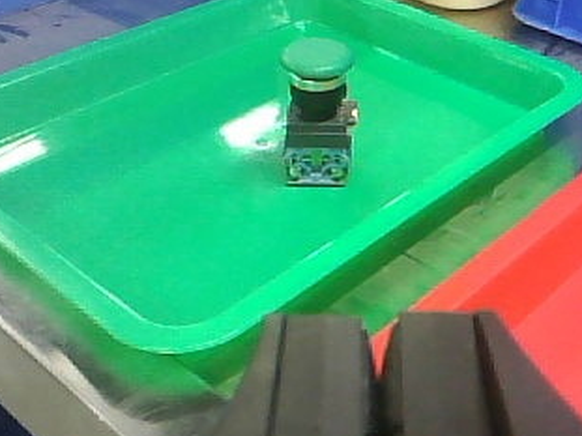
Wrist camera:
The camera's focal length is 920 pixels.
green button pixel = (319, 111)
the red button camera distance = No red button in this image
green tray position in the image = (58, 176)
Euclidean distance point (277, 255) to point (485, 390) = 342 mm
